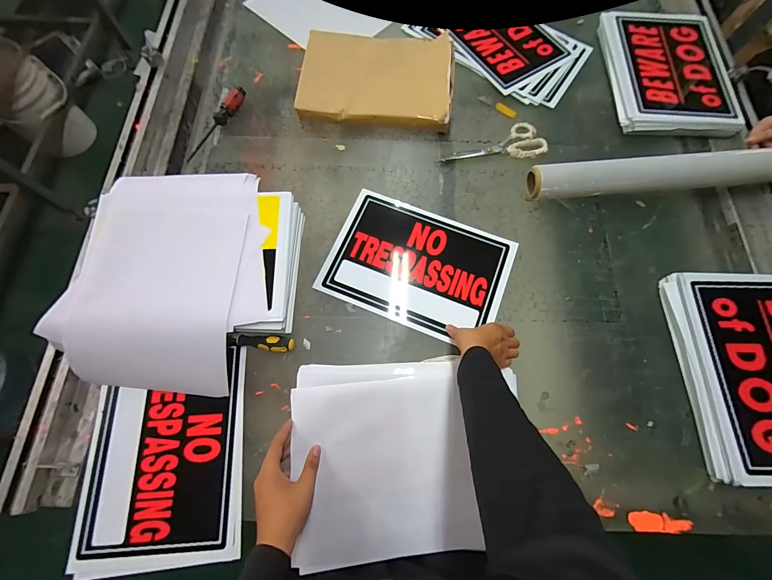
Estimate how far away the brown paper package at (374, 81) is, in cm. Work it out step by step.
Edge pixels: (299, 72), (453, 86)
Physical size parallel to the image plane ≈ 36.9 cm
Apparent size = √((453 − 299)² + (86 − 72)²) = 155 px
Focal length ≈ 330 px
Distance = focal length × physical size / apparent size = 330 × 36.9 / 155 = 78.6 cm
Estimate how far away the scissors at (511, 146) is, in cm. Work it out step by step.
Edge pixels: (439, 158), (545, 152)
Physical size parallel to the image plane ≈ 24.4 cm
Apparent size = √((545 − 439)² + (158 − 152)²) = 106 px
Distance = focal length × physical size / apparent size = 330 × 24.4 / 106 = 76.0 cm
